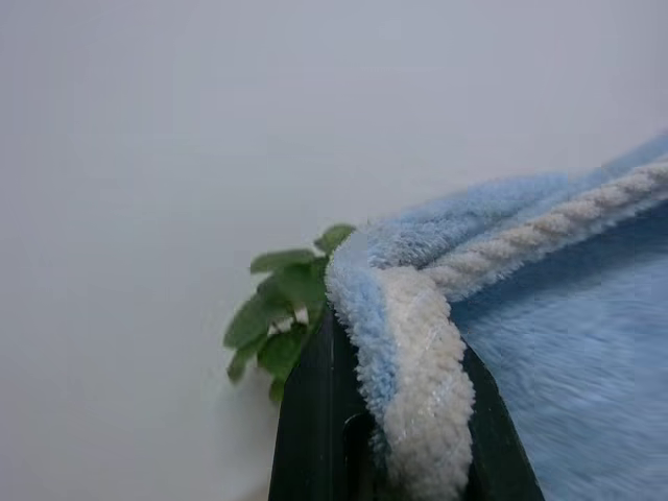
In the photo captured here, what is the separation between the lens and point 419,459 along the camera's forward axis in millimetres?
56

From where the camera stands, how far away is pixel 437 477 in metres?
0.06

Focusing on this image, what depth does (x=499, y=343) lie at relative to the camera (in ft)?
0.28

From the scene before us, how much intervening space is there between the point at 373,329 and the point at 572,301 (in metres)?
0.05

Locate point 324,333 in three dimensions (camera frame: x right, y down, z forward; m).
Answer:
(-0.002, 0.014, 0.071)

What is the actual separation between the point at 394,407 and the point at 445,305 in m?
0.02

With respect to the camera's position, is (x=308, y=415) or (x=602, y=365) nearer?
(x=308, y=415)

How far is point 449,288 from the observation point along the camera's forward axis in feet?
0.27

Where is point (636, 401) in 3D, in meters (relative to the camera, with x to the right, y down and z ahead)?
(0.062, 0.030, 0.083)

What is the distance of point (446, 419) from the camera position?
0.06m

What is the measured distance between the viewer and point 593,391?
83 mm

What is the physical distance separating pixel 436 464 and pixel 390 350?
0.66 inches

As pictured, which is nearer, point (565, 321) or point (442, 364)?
point (442, 364)

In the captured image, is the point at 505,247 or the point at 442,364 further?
the point at 505,247

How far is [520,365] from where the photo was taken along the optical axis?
0.09 metres

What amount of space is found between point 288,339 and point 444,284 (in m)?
0.32

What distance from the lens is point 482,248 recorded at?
0.08 metres

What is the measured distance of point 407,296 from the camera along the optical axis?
0.228ft

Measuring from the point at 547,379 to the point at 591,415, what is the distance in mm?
11

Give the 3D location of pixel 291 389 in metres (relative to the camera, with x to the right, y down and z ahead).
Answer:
(-0.007, 0.022, 0.066)
